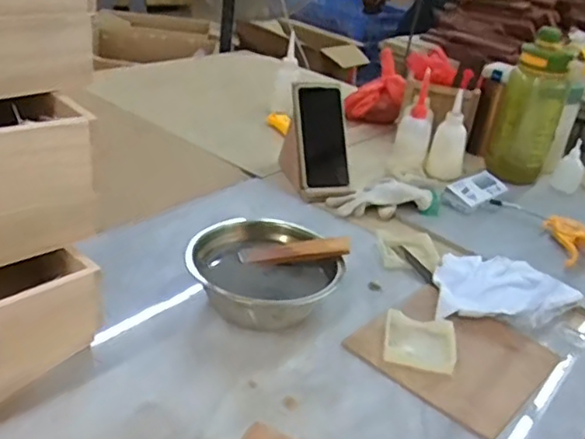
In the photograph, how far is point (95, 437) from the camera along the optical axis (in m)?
0.517

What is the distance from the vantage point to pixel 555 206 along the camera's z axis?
1105 millimetres

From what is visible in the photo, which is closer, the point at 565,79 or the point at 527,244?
the point at 527,244

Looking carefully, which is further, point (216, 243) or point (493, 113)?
point (493, 113)

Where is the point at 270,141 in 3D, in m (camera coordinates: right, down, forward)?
(-0.045, -0.160, 1.275)

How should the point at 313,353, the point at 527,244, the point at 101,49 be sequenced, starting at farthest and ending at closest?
the point at 101,49 → the point at 527,244 → the point at 313,353

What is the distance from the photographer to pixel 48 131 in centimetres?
45.2

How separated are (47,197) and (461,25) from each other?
2.083 m

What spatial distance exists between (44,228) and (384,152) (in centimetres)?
77.6

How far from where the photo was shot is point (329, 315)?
2.335 ft

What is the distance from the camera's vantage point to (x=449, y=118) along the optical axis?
1094mm

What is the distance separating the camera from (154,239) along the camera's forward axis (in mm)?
799

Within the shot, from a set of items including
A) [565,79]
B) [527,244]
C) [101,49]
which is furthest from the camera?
[101,49]

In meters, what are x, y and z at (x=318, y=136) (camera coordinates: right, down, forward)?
(0.041, -0.133, 0.990)

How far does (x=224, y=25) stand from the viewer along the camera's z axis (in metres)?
2.057

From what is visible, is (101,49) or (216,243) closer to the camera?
(216,243)

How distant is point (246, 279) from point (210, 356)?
0.100 meters

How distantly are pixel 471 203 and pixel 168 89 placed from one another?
660mm

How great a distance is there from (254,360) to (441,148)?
637mm

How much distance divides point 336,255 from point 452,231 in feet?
1.116

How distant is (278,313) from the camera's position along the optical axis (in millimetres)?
649

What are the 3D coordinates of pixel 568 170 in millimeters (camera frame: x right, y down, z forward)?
(520, -92, 1151)

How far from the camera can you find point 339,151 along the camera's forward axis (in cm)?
100.3
